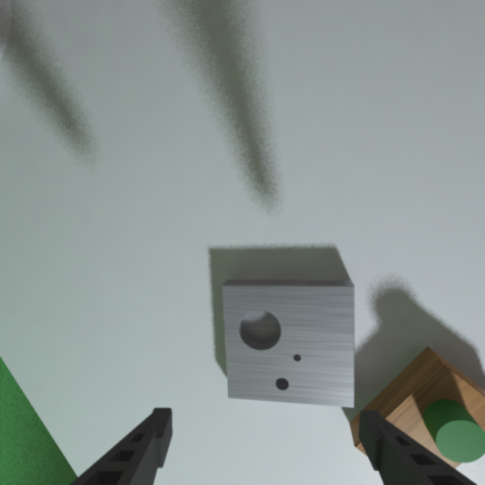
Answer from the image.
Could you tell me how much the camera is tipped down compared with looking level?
Approximately 77°.
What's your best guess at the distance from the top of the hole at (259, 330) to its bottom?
Approximately 0.3in.
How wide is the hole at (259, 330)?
Approximately 0.9in.
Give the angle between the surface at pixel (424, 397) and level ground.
Approximately 0°.
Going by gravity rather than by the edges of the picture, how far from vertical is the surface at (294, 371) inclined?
Approximately 90°.
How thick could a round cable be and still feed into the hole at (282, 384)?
Approximately 0.3in.
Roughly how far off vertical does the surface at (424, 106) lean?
Approximately 90°.
